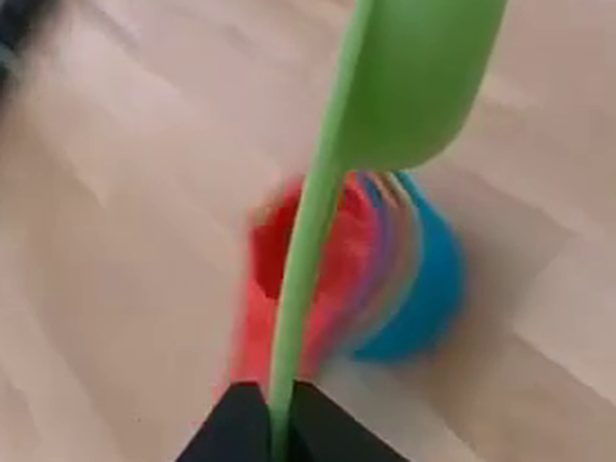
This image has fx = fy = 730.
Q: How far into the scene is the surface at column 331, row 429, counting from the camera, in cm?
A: 8.2 centimeters.
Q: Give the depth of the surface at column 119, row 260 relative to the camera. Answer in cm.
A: 46.8 centimeters.
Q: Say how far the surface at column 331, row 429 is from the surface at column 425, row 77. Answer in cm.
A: 5.1 centimeters.
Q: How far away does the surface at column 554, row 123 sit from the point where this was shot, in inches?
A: 13.1 inches.
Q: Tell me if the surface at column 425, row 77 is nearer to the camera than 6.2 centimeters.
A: No.
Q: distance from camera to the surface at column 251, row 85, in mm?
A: 454 millimeters.
